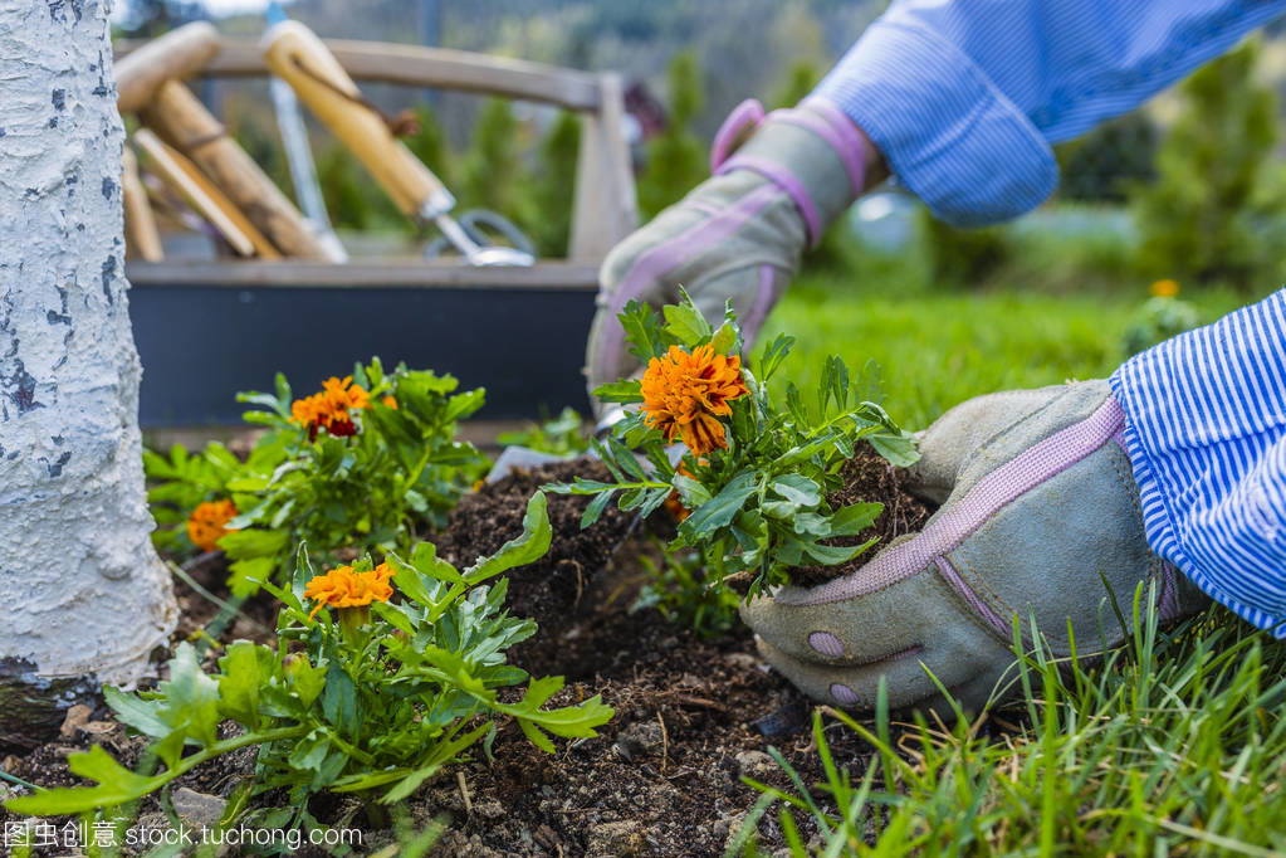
Prompt: How far back from the lens is point (715, 381) (centimetres)?
Response: 54.1 cm

Prompt: How far back from the lens is the gardening glove at pixel (986, 559) (centimetres)?
Response: 55.6 cm

Prompt: How far back from the lens is the glove cuff at pixel (797, 156) (centimetres)?
Response: 72.0 cm

Prompt: How far back from the lens is point (953, 529) (centimetres)?
Response: 56.5 cm

Prompt: How far back from the lens is point (219, 349) (centimetres)?
Response: 89.4 cm

Prompt: How far back from the lens is point (21, 42) (centimetres)?
Response: 55.9 cm

Prompt: Let me check the distance from the glove cuff at pixel (797, 156) to point (21, 42). [centimetres]
Response: 37.5 cm

